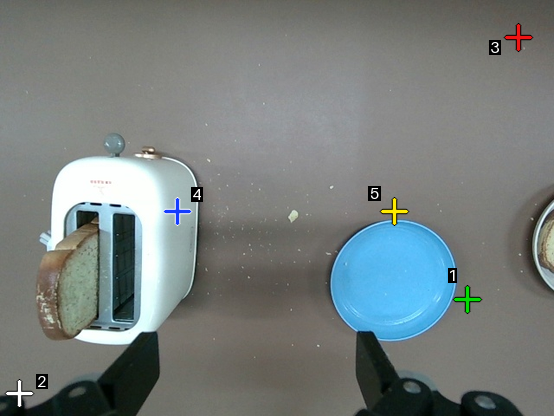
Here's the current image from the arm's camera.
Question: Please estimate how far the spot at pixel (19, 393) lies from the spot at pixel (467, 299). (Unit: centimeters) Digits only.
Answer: 77.9

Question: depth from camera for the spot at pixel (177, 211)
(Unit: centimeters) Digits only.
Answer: 42.5

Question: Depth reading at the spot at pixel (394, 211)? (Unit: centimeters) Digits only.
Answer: 53.3

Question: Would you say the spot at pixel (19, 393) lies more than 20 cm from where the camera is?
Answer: yep

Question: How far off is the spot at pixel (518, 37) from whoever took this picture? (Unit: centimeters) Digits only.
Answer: 49.5

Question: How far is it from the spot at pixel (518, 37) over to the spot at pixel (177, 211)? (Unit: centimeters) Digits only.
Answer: 55.3

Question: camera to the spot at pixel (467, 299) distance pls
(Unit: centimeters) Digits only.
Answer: 55.2

